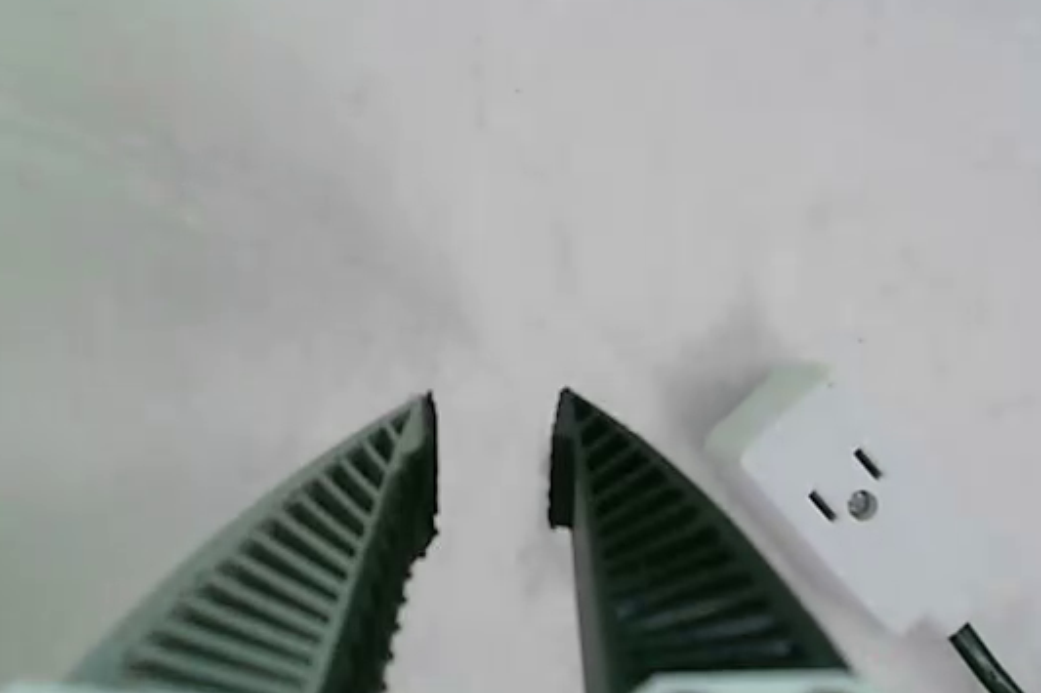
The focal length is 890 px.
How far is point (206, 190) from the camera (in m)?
0.17
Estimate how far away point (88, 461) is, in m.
0.17
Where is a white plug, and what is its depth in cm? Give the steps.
Pixel: (868, 516)
Edge pixels: (750, 394), (966, 617)
Apparent span = sqrt((966 - 750)^2 + (617 - 394)^2) = 310 px
Physical span: about 5.5 cm
Depth = focal length * physical span / apparent span = 890 * 5.5 / 310 = 15.8 cm
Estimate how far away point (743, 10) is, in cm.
17.4
